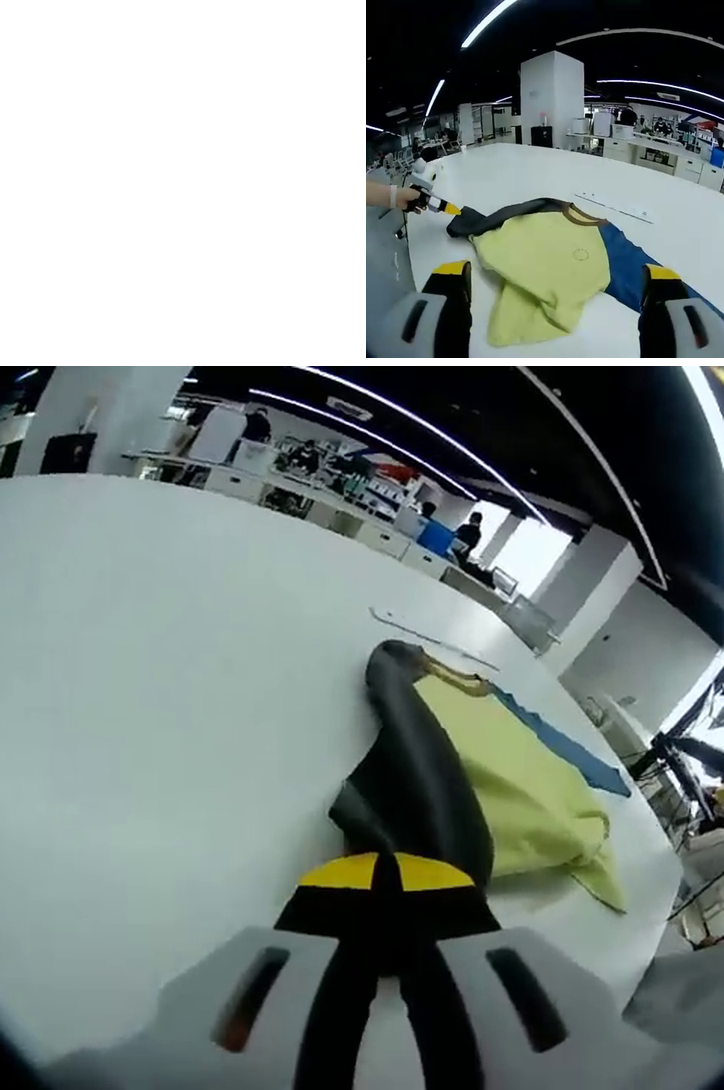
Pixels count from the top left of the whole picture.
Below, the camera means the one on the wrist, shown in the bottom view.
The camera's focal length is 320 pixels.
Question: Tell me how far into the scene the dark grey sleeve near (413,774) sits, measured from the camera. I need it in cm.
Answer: Its depth is about 20.1 cm.

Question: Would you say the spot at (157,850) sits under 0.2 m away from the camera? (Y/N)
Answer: Y

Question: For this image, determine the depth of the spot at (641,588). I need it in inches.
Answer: It's about 132.1 in away.

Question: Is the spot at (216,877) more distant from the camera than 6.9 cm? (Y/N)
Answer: Y

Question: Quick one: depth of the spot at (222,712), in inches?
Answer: The depth is 7.8 in.

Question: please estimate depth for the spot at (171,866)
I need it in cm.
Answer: Estimated at 11.9 cm.

